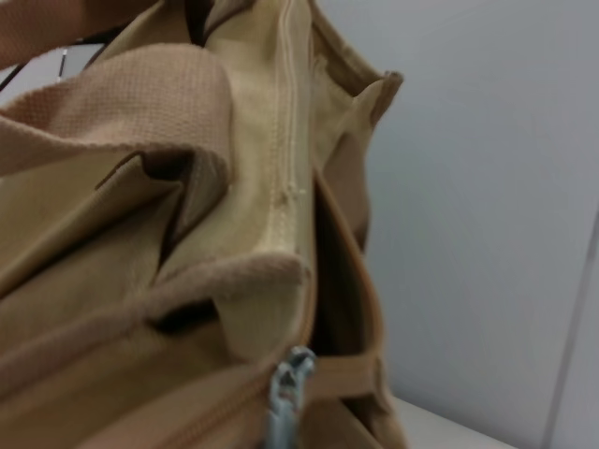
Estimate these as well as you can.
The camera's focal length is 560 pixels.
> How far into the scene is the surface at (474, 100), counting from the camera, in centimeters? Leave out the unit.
57.5
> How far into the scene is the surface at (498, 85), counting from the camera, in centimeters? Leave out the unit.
56.4
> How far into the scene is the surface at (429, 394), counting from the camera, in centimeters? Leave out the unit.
58.0
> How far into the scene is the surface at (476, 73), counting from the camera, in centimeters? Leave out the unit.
57.7
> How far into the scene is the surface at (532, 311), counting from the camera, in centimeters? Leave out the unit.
52.7
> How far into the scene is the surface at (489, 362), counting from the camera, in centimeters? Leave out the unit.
54.7
